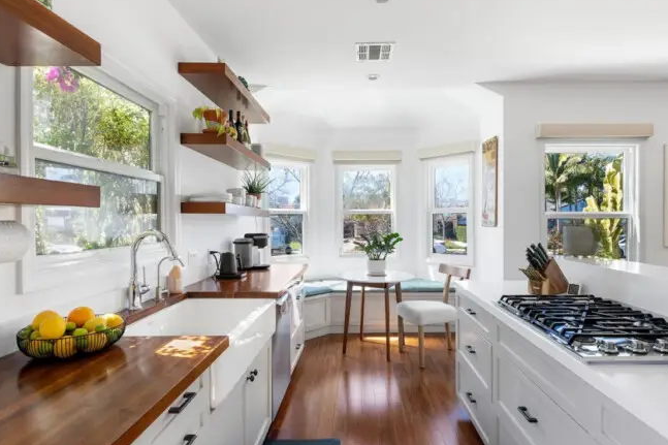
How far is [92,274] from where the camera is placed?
1709mm

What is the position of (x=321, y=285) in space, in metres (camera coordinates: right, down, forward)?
(-0.14, 0.72, 4.58)

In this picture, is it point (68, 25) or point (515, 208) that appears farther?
point (515, 208)

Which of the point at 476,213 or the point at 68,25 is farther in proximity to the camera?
the point at 476,213

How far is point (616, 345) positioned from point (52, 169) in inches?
80.0

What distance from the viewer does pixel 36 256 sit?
1.43 meters

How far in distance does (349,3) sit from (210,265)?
200 cm

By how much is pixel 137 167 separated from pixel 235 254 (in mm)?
1298

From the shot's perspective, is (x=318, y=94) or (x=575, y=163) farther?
(x=318, y=94)

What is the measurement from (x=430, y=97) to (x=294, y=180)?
1871mm

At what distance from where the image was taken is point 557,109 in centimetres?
370

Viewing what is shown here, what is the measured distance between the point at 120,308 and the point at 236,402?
2.30 ft

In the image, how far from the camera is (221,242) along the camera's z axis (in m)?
3.29

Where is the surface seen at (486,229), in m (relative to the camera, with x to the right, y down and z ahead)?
(1.62, 0.08, 4.19)

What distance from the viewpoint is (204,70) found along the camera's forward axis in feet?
8.15

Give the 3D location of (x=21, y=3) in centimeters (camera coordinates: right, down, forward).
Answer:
(-72, -51, 98)

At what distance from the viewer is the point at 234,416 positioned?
1.64 m

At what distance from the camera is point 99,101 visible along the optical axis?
186 centimetres

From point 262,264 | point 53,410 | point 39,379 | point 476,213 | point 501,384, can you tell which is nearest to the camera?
point 53,410

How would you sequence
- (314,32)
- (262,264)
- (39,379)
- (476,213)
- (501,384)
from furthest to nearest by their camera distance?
1. (476,213)
2. (262,264)
3. (314,32)
4. (501,384)
5. (39,379)

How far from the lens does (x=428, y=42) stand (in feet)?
9.57

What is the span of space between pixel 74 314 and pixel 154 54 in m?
1.52

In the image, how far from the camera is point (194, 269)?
2746mm
